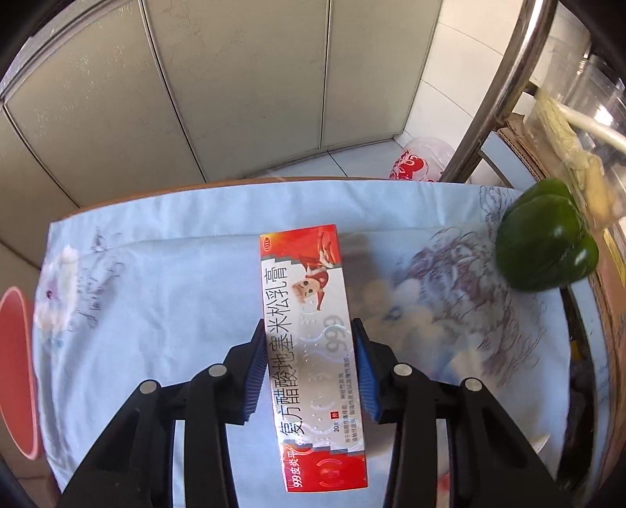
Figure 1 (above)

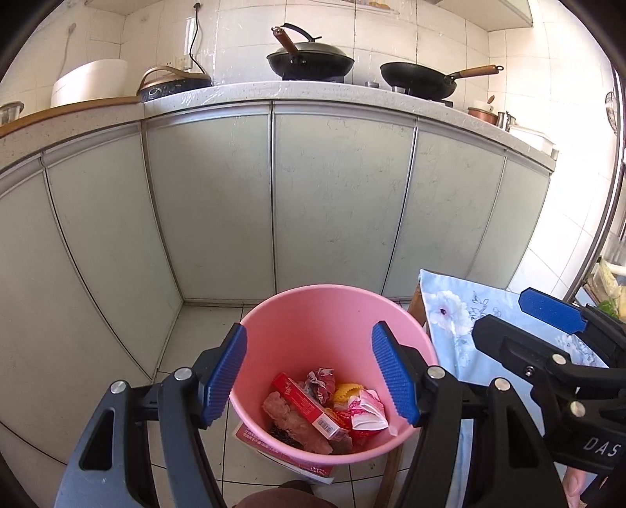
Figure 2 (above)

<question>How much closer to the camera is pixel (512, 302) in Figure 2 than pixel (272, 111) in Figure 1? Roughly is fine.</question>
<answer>25 centimetres.</answer>
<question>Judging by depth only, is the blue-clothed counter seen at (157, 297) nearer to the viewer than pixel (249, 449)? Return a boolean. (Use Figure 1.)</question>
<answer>False</answer>
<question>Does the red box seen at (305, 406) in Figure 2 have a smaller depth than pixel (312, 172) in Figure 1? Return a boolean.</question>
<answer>True</answer>
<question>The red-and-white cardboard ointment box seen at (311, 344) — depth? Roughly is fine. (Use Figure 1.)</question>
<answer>Approximately 10 centimetres.</answer>
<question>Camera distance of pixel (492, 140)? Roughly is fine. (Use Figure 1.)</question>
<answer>Approximately 20 centimetres.</answer>
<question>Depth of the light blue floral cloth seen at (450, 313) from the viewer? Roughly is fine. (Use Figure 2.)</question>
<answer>Approximately 29 centimetres.</answer>
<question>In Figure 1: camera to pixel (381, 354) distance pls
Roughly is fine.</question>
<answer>Approximately 9 centimetres.</answer>
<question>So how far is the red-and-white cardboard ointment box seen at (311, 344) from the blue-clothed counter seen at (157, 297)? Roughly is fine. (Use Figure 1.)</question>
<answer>Approximately 11 centimetres.</answer>
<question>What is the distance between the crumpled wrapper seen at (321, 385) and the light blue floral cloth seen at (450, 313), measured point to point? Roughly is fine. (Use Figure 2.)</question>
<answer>Approximately 23 centimetres.</answer>
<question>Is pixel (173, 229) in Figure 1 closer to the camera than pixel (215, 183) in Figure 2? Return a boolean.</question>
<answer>True</answer>
